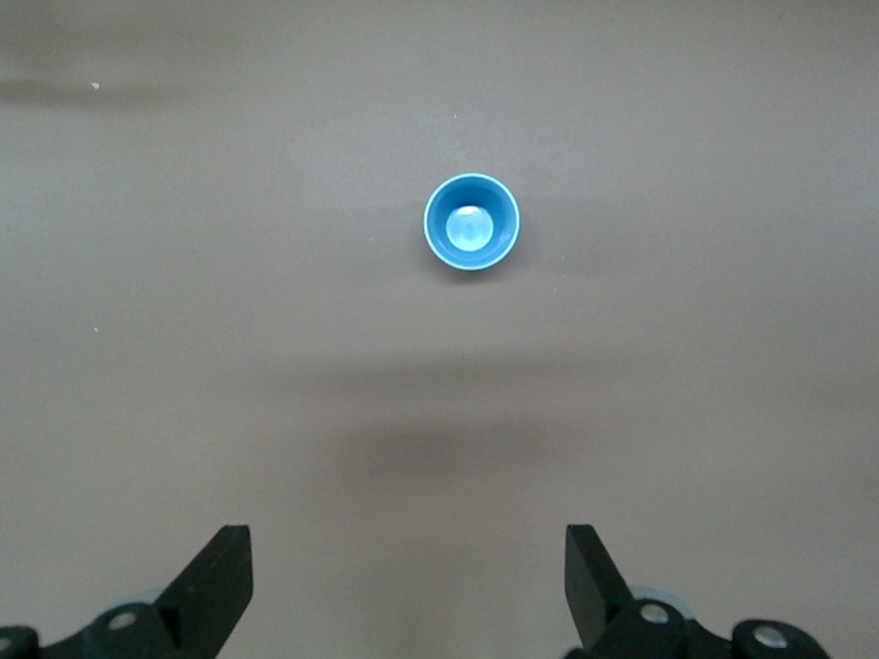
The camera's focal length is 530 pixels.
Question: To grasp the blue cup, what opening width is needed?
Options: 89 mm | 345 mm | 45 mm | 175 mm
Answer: 89 mm

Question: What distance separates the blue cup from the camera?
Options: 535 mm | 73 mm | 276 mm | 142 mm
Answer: 535 mm

